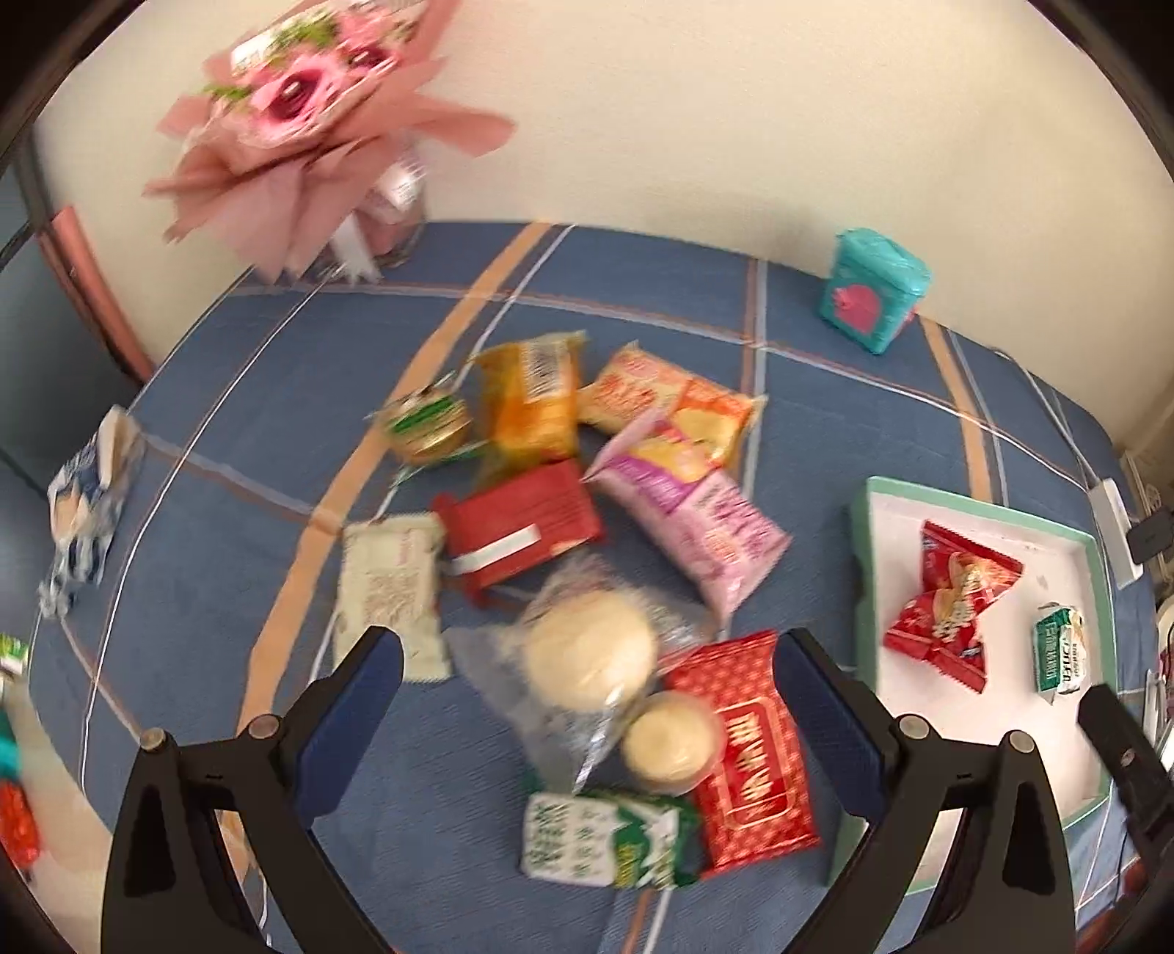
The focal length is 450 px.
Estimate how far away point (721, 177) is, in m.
0.34
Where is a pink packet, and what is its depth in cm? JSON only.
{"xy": [666, 481], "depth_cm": 23.3}
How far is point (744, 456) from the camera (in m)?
0.29
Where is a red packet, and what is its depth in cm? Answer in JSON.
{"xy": [756, 803], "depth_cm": 17.9}
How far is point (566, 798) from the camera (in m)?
0.17
